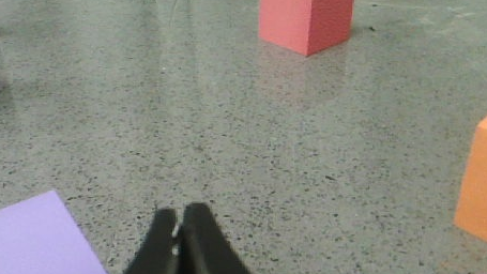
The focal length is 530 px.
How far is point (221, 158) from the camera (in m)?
0.340
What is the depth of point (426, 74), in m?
0.436
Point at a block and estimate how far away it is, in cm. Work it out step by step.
Pixel: (306, 2)
Endpoints: (260, 5), (351, 16)
Size in the image = √((351 − 260)² + (16 − 5)²) = 92 px
Physical size ≈ 8.4 cm
Depth = focal length × physical size ÷ size in the image = 530 × 8.4 ÷ 92 = 48.4 cm
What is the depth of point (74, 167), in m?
0.338
